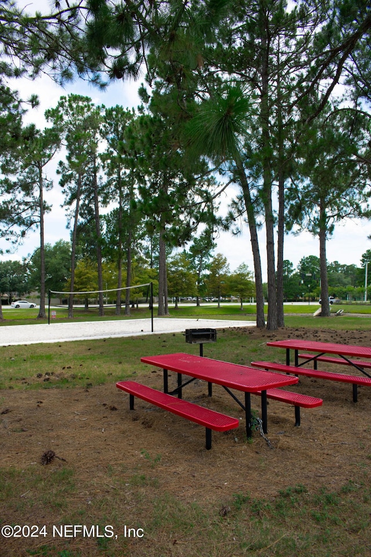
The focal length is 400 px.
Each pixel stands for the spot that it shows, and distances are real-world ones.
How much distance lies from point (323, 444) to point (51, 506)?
2.32 m

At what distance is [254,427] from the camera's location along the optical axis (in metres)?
3.82

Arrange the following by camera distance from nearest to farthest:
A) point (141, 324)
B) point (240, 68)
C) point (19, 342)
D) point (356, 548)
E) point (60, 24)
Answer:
point (356, 548) < point (60, 24) < point (240, 68) < point (19, 342) < point (141, 324)

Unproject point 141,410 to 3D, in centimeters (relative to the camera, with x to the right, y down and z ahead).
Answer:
(-52, 157, 475)

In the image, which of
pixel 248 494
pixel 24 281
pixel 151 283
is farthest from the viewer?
pixel 24 281

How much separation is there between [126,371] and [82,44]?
4.91 m

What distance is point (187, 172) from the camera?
346 inches

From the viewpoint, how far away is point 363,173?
28.7ft

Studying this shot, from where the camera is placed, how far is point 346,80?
816cm

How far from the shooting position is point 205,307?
42.6 m

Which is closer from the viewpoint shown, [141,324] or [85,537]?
[85,537]

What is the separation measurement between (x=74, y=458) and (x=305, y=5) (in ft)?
23.9

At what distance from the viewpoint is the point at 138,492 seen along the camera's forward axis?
2734 millimetres

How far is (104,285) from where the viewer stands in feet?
121

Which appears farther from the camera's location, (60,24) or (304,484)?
(60,24)

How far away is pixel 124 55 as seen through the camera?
486cm

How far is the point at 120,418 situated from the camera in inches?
176

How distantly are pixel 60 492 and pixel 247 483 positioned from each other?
1.31 m

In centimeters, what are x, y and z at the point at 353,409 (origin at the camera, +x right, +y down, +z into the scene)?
(196, 153, 465)

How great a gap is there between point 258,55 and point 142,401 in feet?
24.2

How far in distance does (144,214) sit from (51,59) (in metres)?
4.26

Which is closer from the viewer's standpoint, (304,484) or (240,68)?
(304,484)

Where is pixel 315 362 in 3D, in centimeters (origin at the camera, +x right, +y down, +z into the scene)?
(207, 134, 637)
